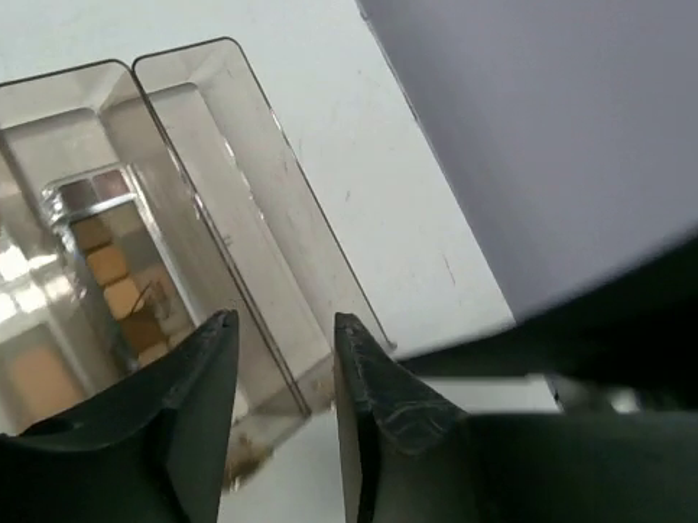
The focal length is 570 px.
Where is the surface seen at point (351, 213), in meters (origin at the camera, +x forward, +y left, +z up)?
(0.465, -0.002, 0.040)

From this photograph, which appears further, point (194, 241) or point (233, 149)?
point (233, 149)

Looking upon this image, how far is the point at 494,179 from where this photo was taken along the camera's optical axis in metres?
0.57

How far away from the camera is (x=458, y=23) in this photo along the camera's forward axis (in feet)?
1.72

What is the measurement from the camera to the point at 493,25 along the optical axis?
1.661 ft

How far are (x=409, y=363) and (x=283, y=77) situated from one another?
0.985 feet

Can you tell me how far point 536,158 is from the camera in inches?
21.10

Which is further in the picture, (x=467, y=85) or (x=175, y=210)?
(x=467, y=85)

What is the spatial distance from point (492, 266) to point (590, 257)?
0.09 metres

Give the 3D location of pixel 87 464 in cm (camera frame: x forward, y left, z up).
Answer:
(4.8, 2.3, -1.8)

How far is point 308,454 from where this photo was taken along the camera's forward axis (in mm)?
392

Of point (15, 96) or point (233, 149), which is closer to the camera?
point (15, 96)

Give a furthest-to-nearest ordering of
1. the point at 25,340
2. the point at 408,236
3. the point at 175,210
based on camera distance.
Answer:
the point at 408,236 → the point at 175,210 → the point at 25,340

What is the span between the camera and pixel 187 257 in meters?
0.34

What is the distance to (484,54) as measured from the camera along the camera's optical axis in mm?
522

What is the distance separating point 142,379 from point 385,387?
41 mm

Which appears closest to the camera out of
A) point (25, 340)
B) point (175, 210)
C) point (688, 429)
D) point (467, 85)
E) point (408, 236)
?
point (688, 429)

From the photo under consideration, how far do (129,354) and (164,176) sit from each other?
10.8 centimetres

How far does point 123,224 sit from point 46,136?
7.1 cm

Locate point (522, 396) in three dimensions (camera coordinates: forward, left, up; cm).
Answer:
(55.6, -16.5, -12.9)

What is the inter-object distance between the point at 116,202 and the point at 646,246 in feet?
1.45

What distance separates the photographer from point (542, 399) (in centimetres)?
57.6

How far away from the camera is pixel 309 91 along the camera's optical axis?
1.517 ft
